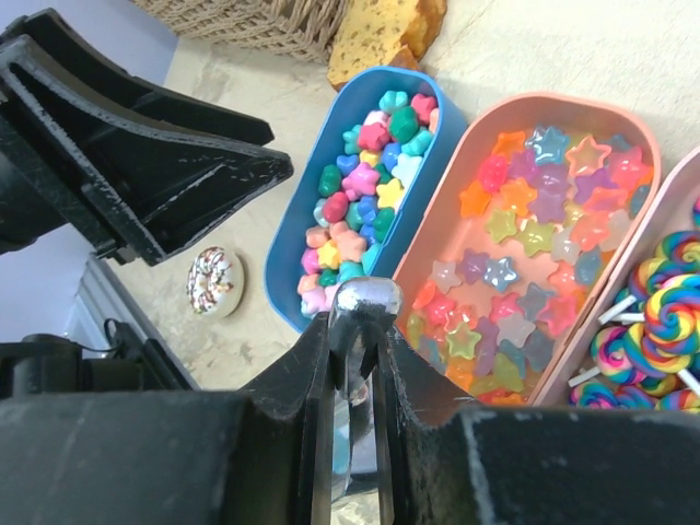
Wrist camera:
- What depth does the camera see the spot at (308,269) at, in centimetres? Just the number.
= 34.4
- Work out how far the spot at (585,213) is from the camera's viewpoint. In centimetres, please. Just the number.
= 21.8
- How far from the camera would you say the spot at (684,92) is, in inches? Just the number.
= 8.4
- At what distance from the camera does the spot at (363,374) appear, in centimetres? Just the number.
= 11.4
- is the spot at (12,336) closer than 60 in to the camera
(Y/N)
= Y
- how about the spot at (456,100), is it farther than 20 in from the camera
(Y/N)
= N
